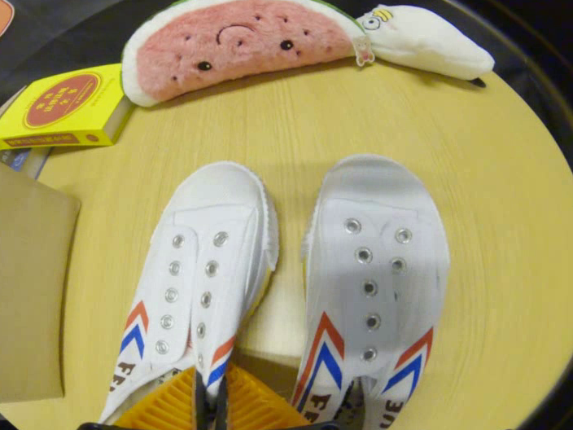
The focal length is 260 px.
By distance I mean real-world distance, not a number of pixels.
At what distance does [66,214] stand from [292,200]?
0.759 feet

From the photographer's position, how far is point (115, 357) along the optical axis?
0.475 ft

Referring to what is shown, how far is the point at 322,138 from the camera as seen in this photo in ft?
0.715

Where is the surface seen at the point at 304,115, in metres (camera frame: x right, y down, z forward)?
(0.023, -0.109, 0.235)

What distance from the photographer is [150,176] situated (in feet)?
0.738

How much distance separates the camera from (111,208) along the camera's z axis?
0.214 m

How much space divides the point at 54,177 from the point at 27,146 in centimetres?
8.1

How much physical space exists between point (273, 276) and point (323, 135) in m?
0.142

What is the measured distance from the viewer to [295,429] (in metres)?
0.059

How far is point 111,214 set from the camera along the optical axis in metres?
0.210

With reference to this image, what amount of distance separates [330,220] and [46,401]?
14.03 inches

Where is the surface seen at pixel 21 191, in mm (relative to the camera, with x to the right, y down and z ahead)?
(-234, -38, 146)

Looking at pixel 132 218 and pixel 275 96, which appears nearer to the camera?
pixel 132 218

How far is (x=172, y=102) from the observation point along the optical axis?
278mm

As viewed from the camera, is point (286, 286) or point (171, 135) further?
point (171, 135)

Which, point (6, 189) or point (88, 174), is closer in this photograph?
point (6, 189)

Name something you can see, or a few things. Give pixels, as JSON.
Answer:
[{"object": "table", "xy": [503, 219]}]

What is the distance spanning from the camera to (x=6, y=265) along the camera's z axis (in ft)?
0.393
